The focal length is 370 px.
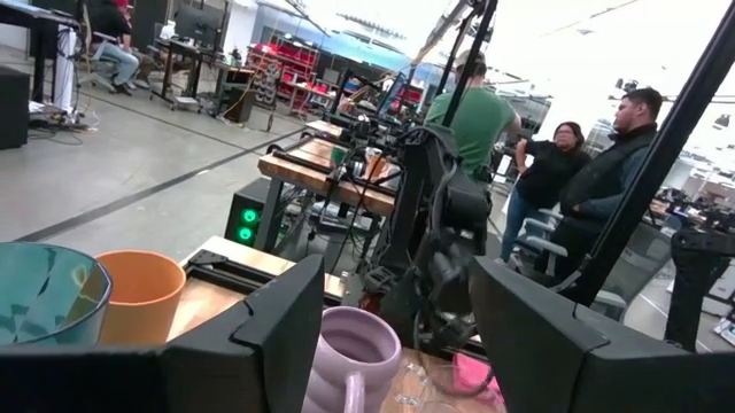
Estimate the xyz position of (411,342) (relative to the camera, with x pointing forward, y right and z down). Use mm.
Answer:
(726, 82, 260)

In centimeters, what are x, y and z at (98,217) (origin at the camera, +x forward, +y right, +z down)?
(236.2, -174.3, 4.9)

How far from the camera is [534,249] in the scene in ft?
8.14

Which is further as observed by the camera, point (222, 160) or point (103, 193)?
point (222, 160)

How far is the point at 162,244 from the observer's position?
2305 millimetres

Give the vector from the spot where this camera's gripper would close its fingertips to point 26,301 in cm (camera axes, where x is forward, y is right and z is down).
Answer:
(10.8, -21.2, 3.5)

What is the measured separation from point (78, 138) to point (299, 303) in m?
4.34

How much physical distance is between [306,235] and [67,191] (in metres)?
1.66

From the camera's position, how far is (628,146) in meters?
2.18

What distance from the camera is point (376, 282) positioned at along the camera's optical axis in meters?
0.72

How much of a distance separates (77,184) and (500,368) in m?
3.36

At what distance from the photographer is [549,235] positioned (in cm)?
253.7

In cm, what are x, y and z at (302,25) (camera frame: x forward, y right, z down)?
(536.2, -97.5, -266.8)

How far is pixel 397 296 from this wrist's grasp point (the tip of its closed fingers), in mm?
617

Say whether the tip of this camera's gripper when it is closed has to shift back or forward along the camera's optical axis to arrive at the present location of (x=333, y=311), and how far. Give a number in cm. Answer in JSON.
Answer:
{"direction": "forward", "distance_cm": 23.2}

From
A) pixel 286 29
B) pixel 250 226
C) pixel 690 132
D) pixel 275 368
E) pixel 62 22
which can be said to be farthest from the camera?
pixel 286 29

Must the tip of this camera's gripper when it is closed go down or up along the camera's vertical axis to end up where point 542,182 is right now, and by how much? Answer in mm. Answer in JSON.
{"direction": "up", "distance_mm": 217}

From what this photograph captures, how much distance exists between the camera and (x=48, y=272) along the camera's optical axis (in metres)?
0.22

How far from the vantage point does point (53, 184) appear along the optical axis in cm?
255.8

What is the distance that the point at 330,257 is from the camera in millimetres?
2615

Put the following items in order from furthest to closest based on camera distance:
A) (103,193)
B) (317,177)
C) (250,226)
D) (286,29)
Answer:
(286,29) > (103,193) > (250,226) > (317,177)

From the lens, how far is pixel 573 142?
2633 millimetres

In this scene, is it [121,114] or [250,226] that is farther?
[121,114]

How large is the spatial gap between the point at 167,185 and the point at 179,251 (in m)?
1.07

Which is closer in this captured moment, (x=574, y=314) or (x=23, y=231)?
(x=574, y=314)

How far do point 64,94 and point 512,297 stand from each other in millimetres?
4652

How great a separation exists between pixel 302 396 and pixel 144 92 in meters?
6.59
